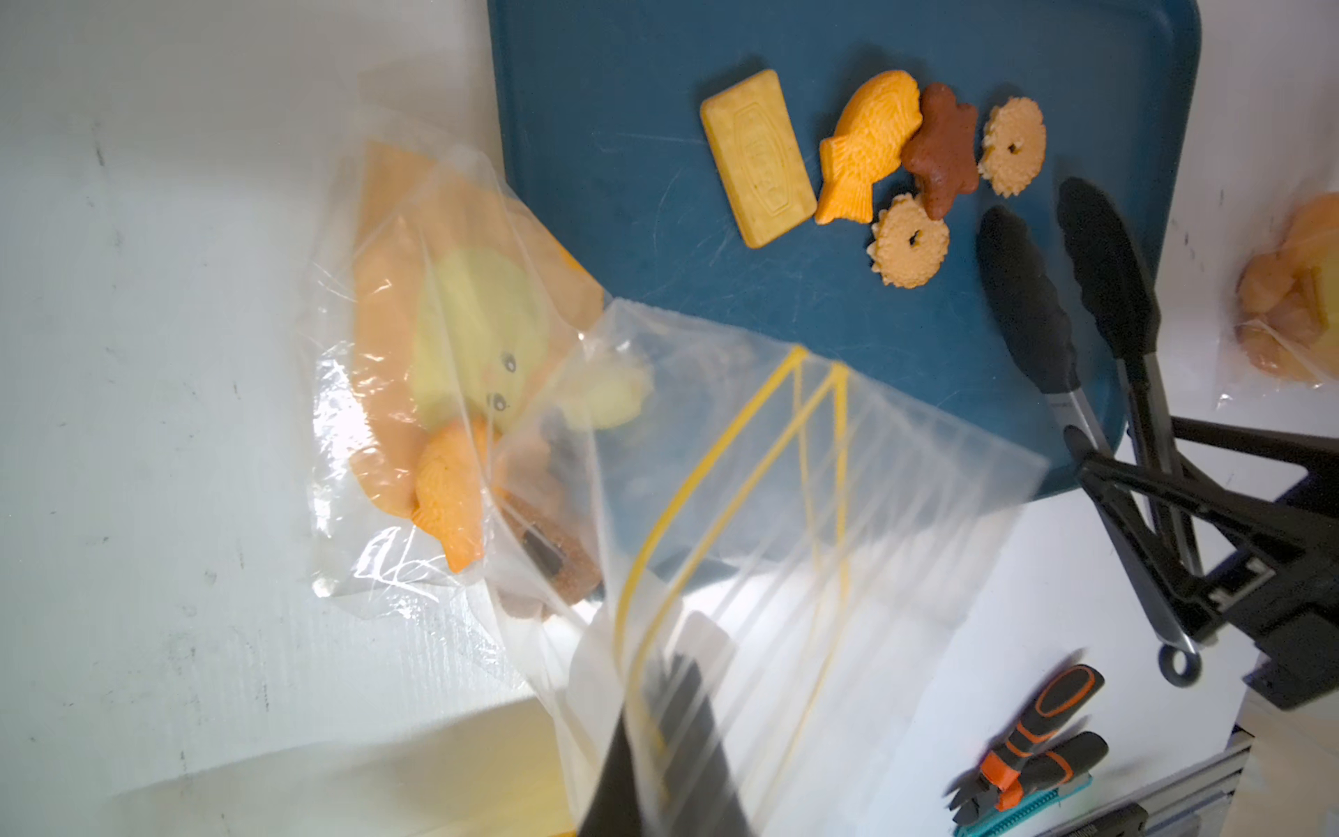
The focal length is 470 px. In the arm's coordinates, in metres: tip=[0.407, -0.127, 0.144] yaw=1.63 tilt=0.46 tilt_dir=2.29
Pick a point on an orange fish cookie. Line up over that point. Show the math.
Orange fish cookie: at (445, 494)
Going straight down, the gripper lands at: (568, 485)
Error right in the image ≈ -0.048 m
Error up in the image ≈ 0.010 m
Image right, in the arm's axes = (cos(yaw), sin(yaw)) = (cos(1.63), sin(1.63)) = (-0.059, 0.998)
Image up, in the arm's axes = (-sin(yaw), cos(yaw)) = (-0.998, -0.059)
Move = error right × image right + error up × image up = -0.048 × (-0.059, 0.998) + 0.010 × (-0.998, -0.059) = (-0.007, -0.048) m
Target = tip + move = (0.407, -0.127) + (-0.007, -0.048) = (0.400, -0.175) m
Distance to move = √((-0.007)² + (-0.048)²) = 0.049 m
Lined up to begin with (within 0.02 m)? 0.049 ≥ 0.02, so no
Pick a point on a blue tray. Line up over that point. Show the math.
Blue tray: at (617, 144)
Going straight down, the gripper lands at: (568, 485)
Error right in the image ≈ 0.024 m
Error up in the image ≈ 0.130 m
Image right, in the arm's axes = (cos(yaw), sin(yaw)) = (cos(1.63), sin(1.63)) = (-0.059, 0.998)
Image up, in the arm's axes = (-sin(yaw), cos(yaw)) = (-0.998, -0.059)
Move = error right × image right + error up × image up = 0.024 × (-0.059, 0.998) + 0.130 × (-0.998, -0.059) = (-0.131, 0.016) m
Target = tip + move = (0.407, -0.127) + (-0.131, 0.016) = (0.276, -0.111) m
Distance to move = √((-0.131)² + 0.016²) = 0.132 m
Lined up to begin with (within 0.02 m)? 0.132 ≥ 0.02, so no
